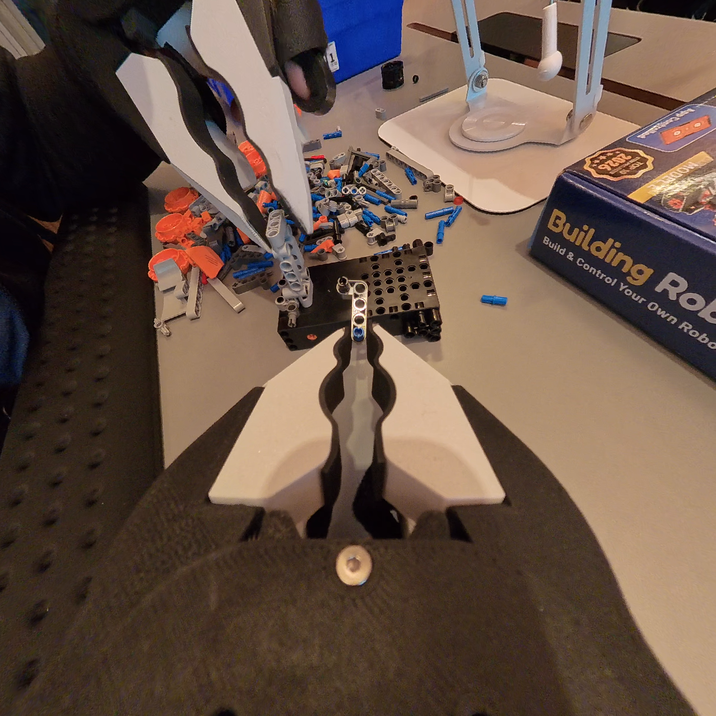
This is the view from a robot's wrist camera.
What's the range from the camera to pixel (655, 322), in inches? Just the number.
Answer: 6.4
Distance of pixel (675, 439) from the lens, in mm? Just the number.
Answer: 145
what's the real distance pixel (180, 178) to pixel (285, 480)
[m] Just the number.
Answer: 0.473
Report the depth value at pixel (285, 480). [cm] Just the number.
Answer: 6.6
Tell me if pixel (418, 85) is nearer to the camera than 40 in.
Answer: yep
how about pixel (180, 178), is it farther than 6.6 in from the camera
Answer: yep
